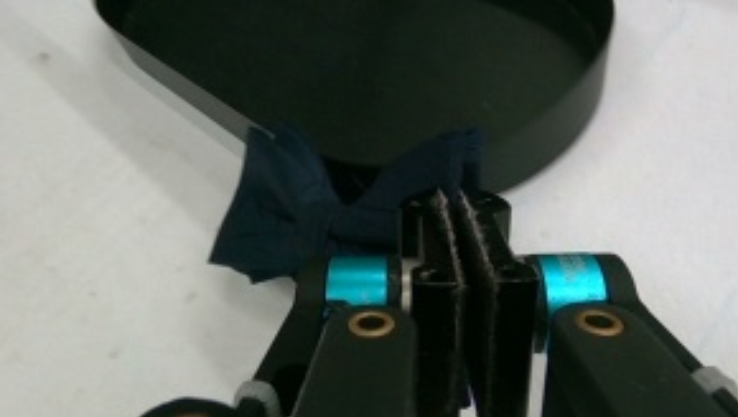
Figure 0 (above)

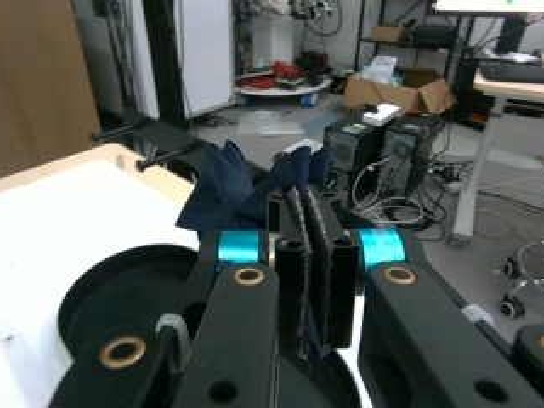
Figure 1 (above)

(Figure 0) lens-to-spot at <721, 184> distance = 18.8 cm
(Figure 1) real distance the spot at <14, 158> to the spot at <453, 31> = 265.4 cm
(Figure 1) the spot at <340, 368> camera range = 29.9 cm
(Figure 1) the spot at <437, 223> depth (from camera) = 162.8 cm
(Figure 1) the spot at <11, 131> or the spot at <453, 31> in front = The spot at <11, 131>
